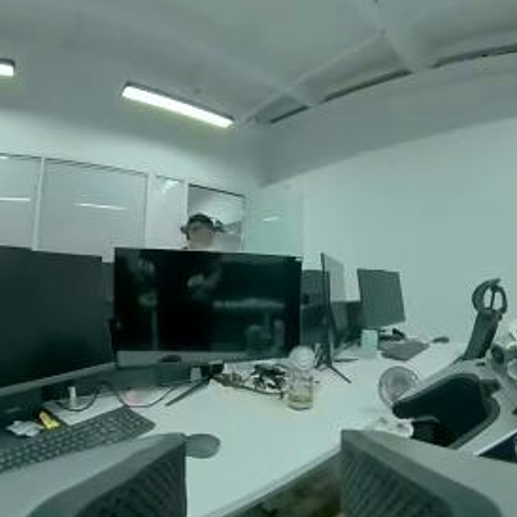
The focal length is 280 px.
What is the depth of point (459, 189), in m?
2.362
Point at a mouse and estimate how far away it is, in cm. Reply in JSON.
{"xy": [199, 446], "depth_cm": 57.6}
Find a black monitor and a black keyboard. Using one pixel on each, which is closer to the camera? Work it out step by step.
Black monitor: pixel (185, 308), depth: about 85.8 cm
Black keyboard: pixel (119, 425), depth: about 61.5 cm
Compare the depths: 61.5 < 85.8
Closer to the camera: black keyboard
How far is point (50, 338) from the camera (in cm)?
59.1
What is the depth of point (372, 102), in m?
2.980
